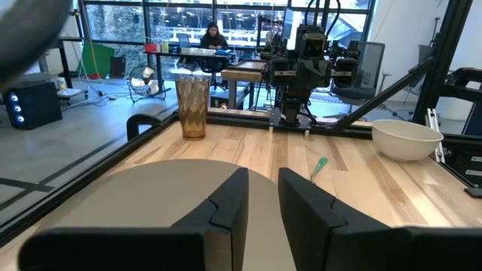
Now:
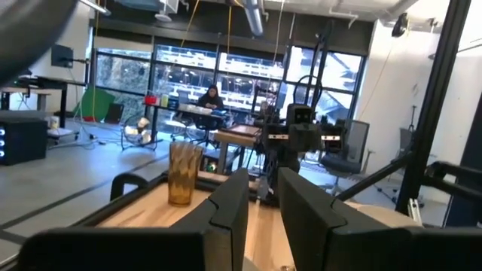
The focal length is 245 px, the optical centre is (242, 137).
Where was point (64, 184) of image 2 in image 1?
[86, 140]
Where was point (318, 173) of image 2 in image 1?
[331, 103]
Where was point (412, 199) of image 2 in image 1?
[430, 109]
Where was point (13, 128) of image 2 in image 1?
[24, 93]
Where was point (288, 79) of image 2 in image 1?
[293, 5]
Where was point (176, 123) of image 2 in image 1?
[182, 71]
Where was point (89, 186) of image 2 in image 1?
[110, 139]
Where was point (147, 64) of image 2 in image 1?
[140, 9]
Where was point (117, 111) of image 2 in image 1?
[119, 65]
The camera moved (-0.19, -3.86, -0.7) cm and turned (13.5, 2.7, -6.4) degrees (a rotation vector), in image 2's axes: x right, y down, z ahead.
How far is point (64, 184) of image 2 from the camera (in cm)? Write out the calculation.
Same point in image 1: (86, 140)
Lens distortion: small
With the camera's turn undone = (86, 140) rotated by (-13.5, -2.7, 6.4) degrees = (63, 181)
Parallax in y = 181 - 184 = -3 px, too small to triangulate
Depth by eye ≈ 244.9 cm
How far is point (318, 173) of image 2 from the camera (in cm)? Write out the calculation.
Same point in image 1: (331, 103)
Lens distortion: small
With the camera's turn undone = (331, 103) rotated by (-13.5, -2.7, 6.4) degrees = (318, 170)
Parallax in y = 170 - 173 = -3 px, too small to triangulate
Depth by eye ≈ 379.8 cm
